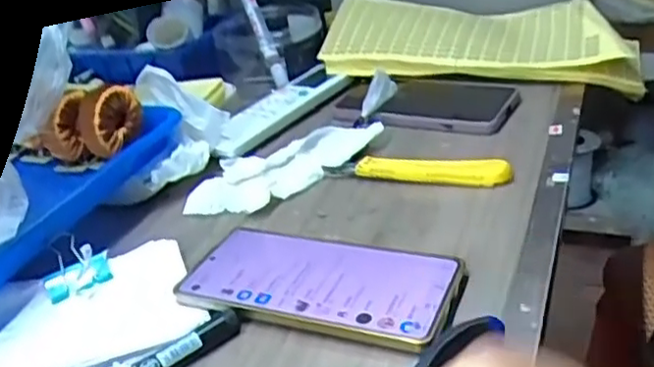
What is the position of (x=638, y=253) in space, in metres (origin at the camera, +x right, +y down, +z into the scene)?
(0.362, 0.081, 0.774)

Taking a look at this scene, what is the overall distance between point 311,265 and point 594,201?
121.4cm

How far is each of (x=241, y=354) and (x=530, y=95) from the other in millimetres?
375

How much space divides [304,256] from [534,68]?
30.8 cm

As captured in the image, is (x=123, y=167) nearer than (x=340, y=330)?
No

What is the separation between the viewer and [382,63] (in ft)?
2.123

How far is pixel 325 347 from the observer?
14.35 inches

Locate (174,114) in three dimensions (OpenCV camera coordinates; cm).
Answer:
(-12.6, -5.7, 55.2)

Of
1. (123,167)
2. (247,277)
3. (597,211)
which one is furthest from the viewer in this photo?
(597,211)

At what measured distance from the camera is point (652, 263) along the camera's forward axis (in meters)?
0.674

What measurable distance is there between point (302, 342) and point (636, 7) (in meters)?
1.101

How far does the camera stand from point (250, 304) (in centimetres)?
38.6

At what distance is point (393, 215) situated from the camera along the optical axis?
18.28 inches

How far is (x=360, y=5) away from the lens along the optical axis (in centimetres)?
72.0

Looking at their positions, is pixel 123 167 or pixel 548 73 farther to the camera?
pixel 548 73

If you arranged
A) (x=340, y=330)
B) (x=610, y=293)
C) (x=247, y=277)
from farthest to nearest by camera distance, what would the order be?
1. (x=610, y=293)
2. (x=247, y=277)
3. (x=340, y=330)

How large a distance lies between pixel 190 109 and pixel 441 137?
21.2cm

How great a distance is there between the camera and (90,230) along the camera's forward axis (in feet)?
1.751

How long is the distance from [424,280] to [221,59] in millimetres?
408

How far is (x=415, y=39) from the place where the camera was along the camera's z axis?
0.667 meters

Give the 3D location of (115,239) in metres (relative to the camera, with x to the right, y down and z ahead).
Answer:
(-0.168, 0.045, 0.528)

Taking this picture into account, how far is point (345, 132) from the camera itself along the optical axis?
1.829 ft

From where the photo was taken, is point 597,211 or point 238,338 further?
point 597,211
